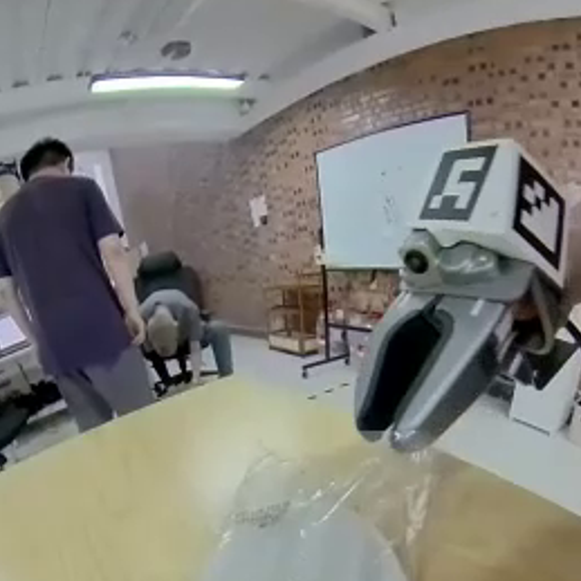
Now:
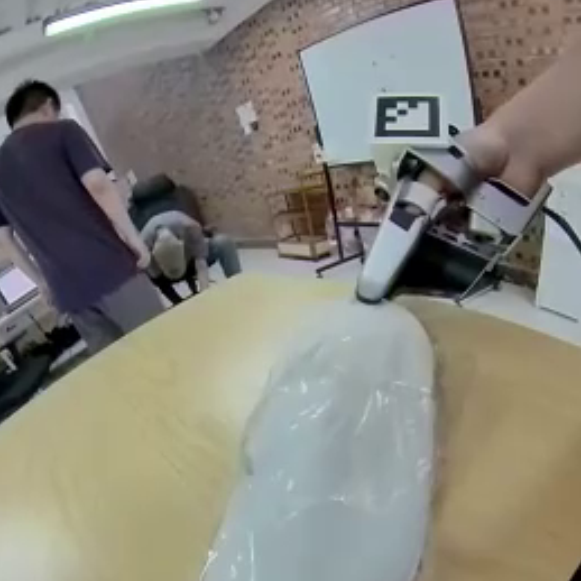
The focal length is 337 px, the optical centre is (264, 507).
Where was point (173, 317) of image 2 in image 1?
[146, 418]
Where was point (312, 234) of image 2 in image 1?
[303, 331]
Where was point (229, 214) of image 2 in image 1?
[228, 301]
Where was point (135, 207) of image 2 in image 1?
[141, 279]
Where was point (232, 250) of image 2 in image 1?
[225, 335]
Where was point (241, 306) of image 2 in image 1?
[221, 421]
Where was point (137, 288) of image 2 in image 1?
[128, 361]
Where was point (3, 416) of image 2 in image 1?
out of view
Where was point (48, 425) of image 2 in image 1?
out of view
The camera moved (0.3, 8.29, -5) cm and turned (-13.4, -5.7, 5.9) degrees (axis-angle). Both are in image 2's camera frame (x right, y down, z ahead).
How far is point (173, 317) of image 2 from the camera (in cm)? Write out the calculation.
In image 1: (146, 418)
Lens distortion: too large to triangulate
Estimated depth ~ 47.1 cm
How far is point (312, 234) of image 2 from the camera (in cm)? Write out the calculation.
In image 1: (303, 331)
Lens distortion: too large to triangulate
Estimated depth ~ 272.7 cm
